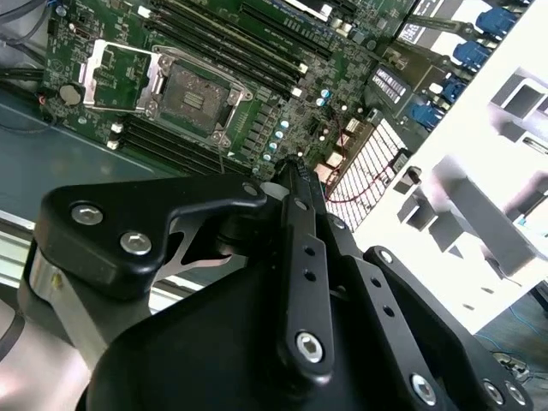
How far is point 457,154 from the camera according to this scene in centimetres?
37.4

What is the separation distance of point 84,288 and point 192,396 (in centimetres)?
3.5

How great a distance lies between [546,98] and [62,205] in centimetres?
40.8

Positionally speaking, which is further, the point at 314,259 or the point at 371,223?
the point at 371,223

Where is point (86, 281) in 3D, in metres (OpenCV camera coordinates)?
(-0.040, 0.017, 0.072)

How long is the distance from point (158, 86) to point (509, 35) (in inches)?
11.06

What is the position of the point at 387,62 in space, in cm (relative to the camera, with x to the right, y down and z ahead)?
(9.5, -11.7, 28.1)

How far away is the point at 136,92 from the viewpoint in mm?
338

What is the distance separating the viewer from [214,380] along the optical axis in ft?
0.192

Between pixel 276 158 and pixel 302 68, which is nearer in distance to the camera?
pixel 302 68

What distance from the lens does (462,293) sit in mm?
491

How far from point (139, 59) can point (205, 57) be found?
6.5 centimetres

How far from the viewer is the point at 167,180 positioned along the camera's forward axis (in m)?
0.100

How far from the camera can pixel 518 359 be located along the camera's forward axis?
1879mm

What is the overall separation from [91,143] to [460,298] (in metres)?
0.533

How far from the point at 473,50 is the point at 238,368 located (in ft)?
0.727

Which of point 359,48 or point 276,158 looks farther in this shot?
point 276,158

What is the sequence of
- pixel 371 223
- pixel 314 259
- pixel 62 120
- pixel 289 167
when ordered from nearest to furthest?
pixel 314 259, pixel 289 167, pixel 371 223, pixel 62 120

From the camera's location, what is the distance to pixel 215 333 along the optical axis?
67 millimetres

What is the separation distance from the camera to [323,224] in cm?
12.5

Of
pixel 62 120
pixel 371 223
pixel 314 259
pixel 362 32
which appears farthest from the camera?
pixel 62 120

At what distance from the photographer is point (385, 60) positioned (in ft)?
0.937

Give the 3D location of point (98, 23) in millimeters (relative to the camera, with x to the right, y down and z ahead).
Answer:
(-159, -164, 307)
